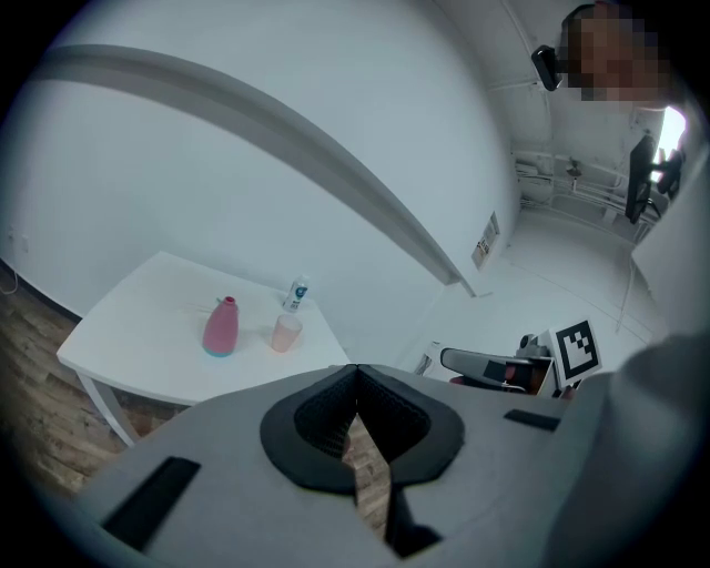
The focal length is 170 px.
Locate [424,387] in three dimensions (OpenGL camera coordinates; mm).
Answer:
(34, -52, -74)

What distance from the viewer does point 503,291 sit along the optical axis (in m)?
1.79

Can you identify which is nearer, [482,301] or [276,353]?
[276,353]

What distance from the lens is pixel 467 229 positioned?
123.8cm

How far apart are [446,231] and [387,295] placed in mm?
660

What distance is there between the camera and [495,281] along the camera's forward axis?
189.6 cm

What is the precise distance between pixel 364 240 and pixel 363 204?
0.21 meters

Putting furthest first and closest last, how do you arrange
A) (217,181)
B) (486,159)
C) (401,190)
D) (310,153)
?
(486,159)
(401,190)
(310,153)
(217,181)

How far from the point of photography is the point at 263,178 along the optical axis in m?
0.62

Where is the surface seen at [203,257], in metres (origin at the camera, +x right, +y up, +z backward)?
(-0.717, 0.124, -0.618)

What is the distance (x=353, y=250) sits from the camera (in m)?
1.00

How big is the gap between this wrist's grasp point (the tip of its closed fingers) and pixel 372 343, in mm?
1477

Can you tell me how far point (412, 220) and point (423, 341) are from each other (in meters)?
1.49

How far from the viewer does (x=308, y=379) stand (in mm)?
88

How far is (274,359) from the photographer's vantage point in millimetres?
438

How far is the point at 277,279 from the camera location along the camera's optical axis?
84.7cm

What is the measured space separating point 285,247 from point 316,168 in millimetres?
424

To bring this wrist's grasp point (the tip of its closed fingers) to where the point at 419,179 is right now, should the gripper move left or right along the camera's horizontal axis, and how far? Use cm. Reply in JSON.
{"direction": "right", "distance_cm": 34.2}

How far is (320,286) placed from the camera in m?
0.99

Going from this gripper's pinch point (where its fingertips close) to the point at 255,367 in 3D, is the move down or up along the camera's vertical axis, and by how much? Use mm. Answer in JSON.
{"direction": "down", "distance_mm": 166}

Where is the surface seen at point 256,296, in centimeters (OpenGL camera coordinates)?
(-43.7, -5.3, -66.7)

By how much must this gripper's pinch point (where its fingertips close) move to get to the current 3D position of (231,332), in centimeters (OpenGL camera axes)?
(-31.2, -6.2, -23.2)

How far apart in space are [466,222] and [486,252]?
31.17 inches

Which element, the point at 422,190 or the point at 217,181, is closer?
the point at 217,181

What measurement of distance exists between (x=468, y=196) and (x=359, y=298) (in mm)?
1168

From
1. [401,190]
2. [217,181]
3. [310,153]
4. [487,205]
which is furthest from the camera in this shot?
[487,205]

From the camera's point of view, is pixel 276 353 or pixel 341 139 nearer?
pixel 276 353
